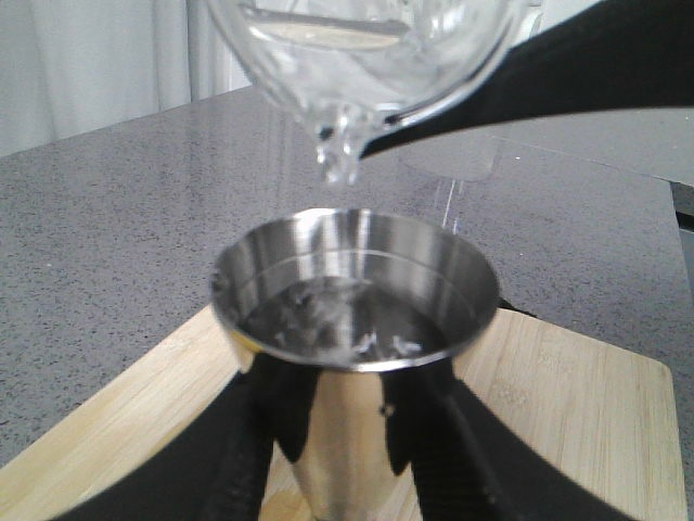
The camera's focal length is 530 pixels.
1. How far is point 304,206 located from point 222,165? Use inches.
Looks like 4.7 inches.
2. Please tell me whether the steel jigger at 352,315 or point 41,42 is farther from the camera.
The farther one is point 41,42.
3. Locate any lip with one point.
338,147
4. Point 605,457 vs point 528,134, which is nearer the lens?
The nearer one is point 605,457.
